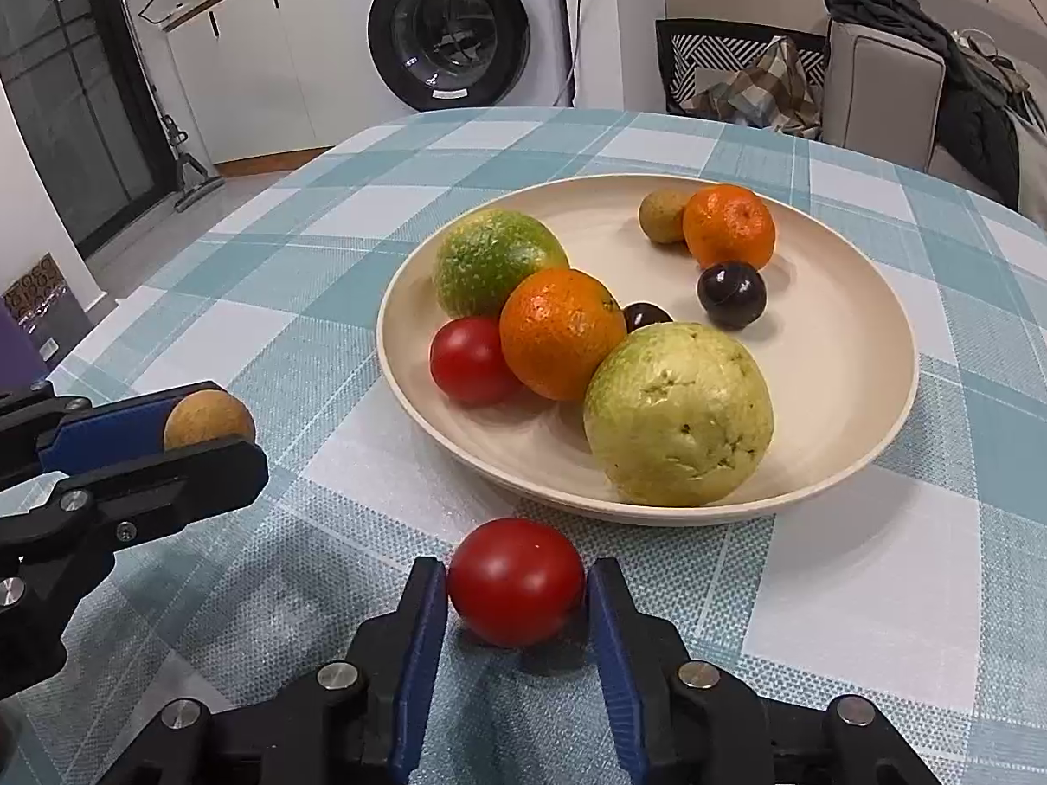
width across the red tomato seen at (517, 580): 3.0 cm
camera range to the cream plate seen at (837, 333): 17.9 cm
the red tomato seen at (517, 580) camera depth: 11.2 cm
